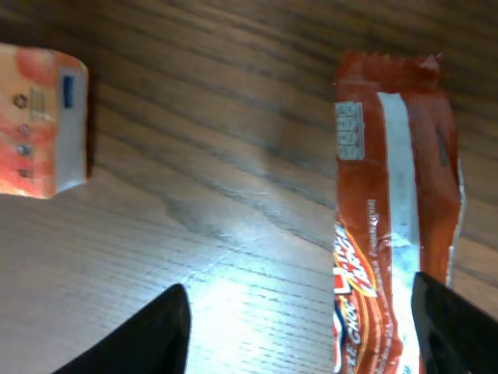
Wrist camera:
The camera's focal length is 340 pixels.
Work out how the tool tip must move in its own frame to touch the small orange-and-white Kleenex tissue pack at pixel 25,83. Travel 9.3 cm to the left, 5.5 cm up and 4.8 cm forward.
